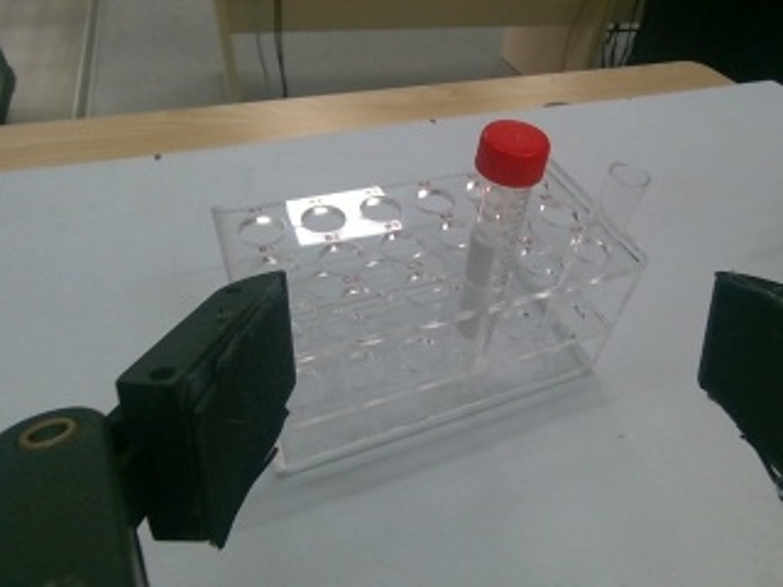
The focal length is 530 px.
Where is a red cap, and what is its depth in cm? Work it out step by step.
Pixel: (512, 152)
Endpoints: (480, 146), (545, 160)
Apparent size = sqrt((545 - 480)**2 + (160 - 146)**2) = 66 px
Real size ~ 1.9 cm
Depth = focal length * real size / apparent size = 530 * 1.9 / 66 = 15.3 cm
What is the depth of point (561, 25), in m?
1.703
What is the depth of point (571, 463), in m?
0.224
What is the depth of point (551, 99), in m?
0.517
